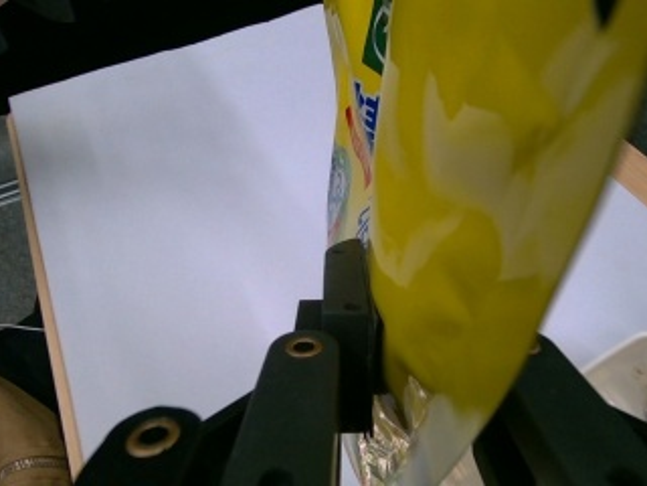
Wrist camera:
Distance between the pouch near (x=486, y=201) and pixel (x=302, y=353) please
Round it. Write numbers in words. Answer: four centimetres
Which is nearer to the camera, would you say: pixel (x=49, y=114) or pixel (x=138, y=270)? Answer: pixel (x=138, y=270)
farther from camera: the pouch near (x=486, y=201) or pixel (x=15, y=239)? Answer: pixel (x=15, y=239)
